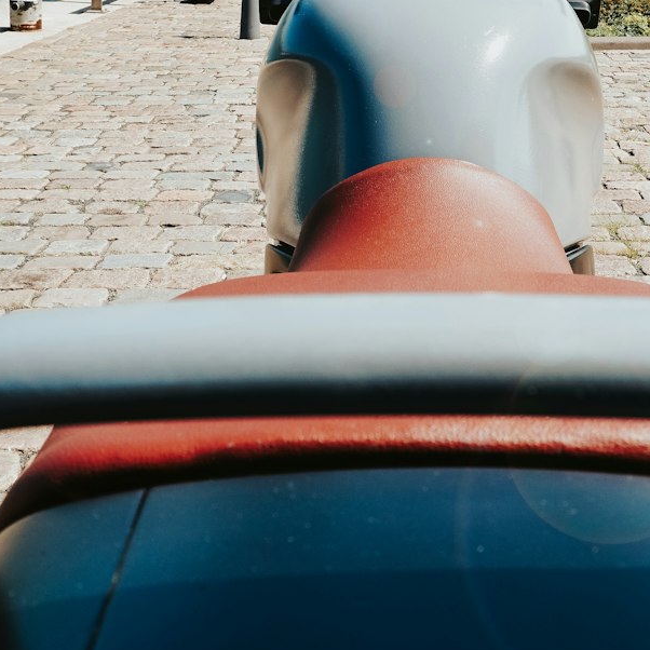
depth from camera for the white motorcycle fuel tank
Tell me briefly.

Maybe 46.6in.

